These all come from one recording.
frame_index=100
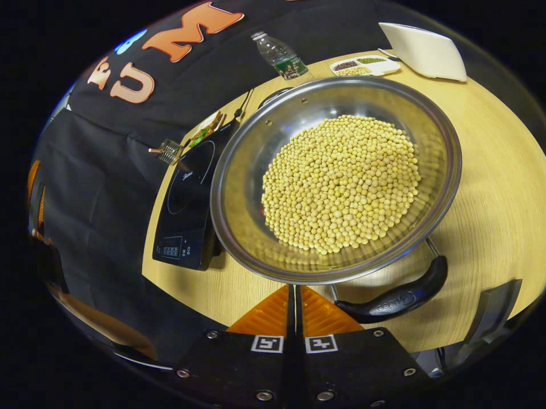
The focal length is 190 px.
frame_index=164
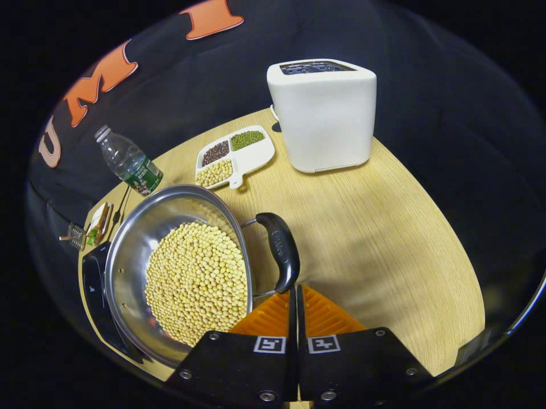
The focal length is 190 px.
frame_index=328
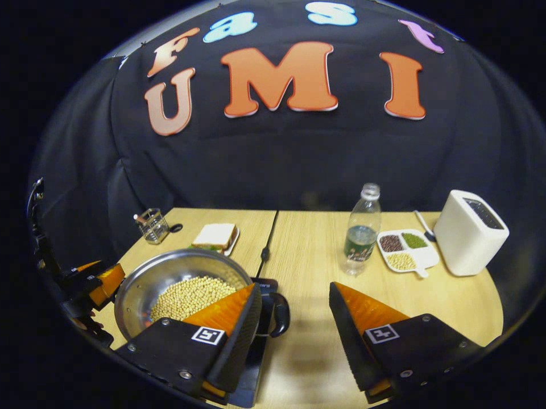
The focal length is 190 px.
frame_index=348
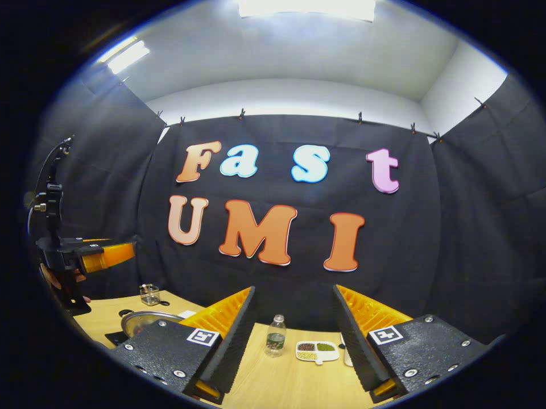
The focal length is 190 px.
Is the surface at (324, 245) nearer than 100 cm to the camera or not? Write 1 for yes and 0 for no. 1
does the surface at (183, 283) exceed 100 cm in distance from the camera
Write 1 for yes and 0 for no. 0
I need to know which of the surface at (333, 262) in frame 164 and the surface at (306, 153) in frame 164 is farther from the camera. Given the surface at (333, 262) in frame 164 and the surface at (306, 153) in frame 164, the farther one from the lens is the surface at (306, 153) in frame 164.
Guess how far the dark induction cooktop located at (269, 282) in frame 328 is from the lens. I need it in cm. From the lens, the dark induction cooktop located at (269, 282) in frame 328 is about 30.5 cm away.
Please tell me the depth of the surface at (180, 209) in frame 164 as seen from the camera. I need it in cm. The z-distance from the camera to the surface at (180, 209) in frame 164 is 25.2 cm.
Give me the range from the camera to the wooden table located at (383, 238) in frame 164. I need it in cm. The distance between the lens and the wooden table located at (383, 238) in frame 164 is 17.4 cm.
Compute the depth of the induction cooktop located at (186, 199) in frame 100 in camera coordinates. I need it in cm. The camera depth at the induction cooktop located at (186, 199) in frame 100 is 35.1 cm.
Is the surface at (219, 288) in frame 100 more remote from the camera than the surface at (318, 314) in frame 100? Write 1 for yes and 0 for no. 1
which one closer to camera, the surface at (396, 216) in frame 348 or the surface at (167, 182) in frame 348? In the depth comparison of the surface at (396, 216) in frame 348 and the surface at (167, 182) in frame 348, the closer one is the surface at (396, 216) in frame 348.
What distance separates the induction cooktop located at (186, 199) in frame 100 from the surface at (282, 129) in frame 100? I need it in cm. The real-world distance between the induction cooktop located at (186, 199) in frame 100 and the surface at (282, 129) in frame 100 is approximately 24.5 cm.
